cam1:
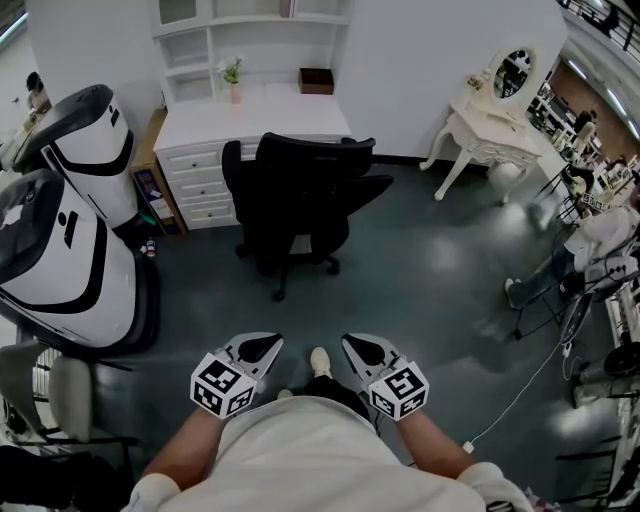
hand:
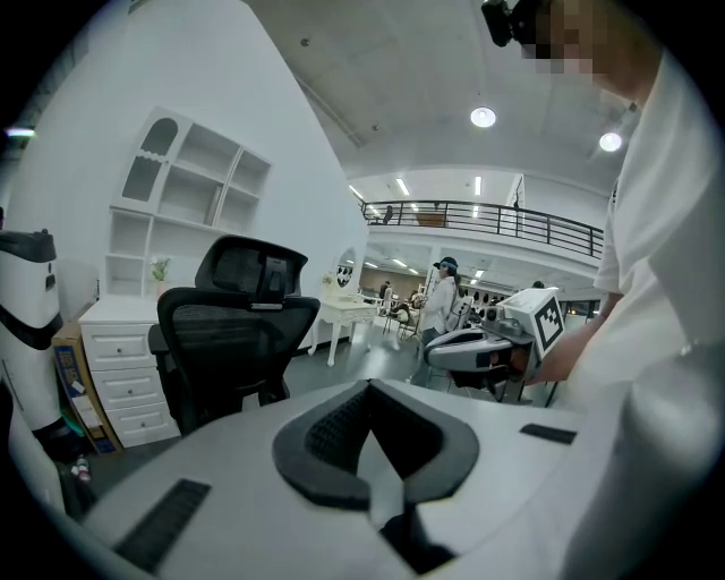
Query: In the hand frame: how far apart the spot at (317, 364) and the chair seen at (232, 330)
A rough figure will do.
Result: 1.9 meters
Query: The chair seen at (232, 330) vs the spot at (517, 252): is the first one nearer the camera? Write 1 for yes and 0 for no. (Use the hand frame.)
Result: 1
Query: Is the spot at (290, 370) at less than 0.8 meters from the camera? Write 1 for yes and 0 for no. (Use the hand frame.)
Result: 0
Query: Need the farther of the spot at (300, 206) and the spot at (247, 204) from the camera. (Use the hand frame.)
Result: the spot at (300, 206)
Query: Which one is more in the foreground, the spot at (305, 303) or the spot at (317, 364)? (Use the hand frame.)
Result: the spot at (305, 303)
